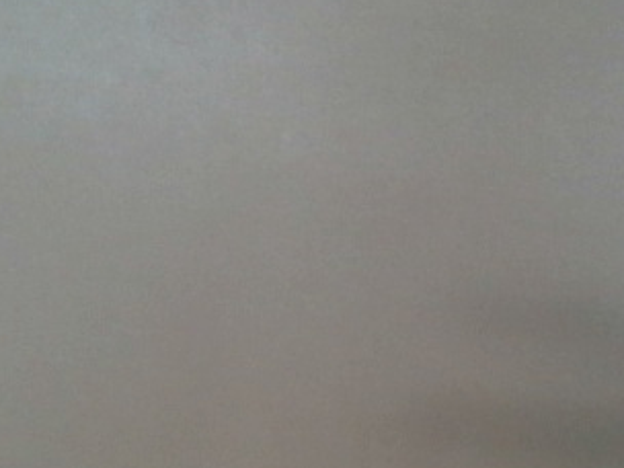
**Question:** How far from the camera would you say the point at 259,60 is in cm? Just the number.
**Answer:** 61.7

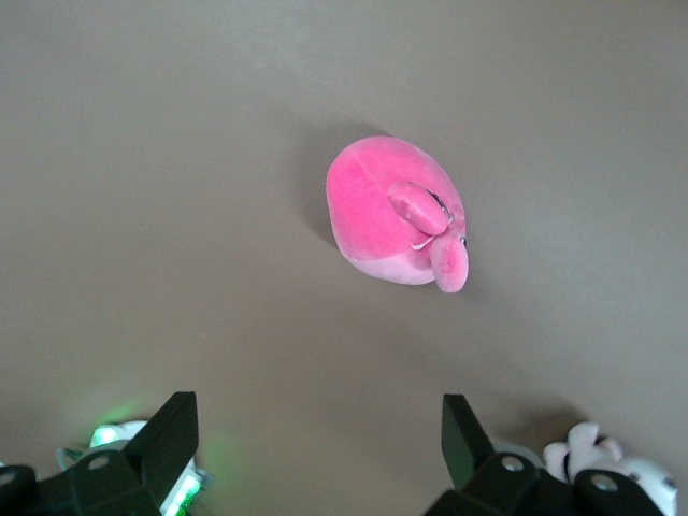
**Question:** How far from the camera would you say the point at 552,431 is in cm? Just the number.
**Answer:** 66.1

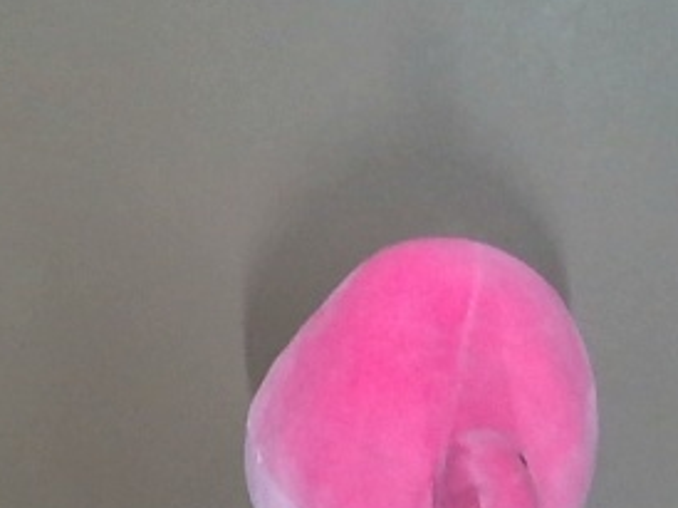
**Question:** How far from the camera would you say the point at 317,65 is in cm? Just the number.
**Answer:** 48.1

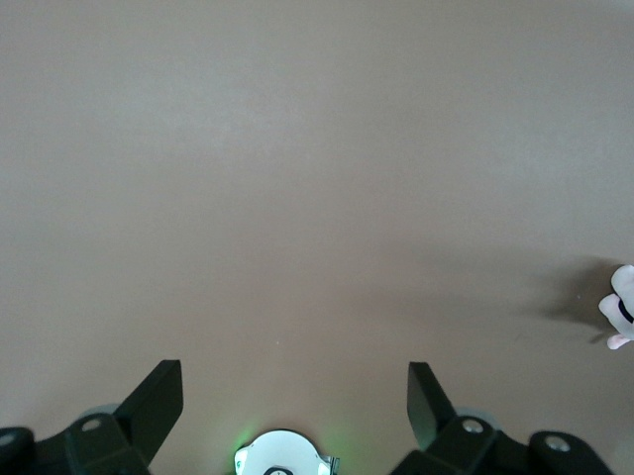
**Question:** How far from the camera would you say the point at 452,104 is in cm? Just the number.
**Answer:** 61.7

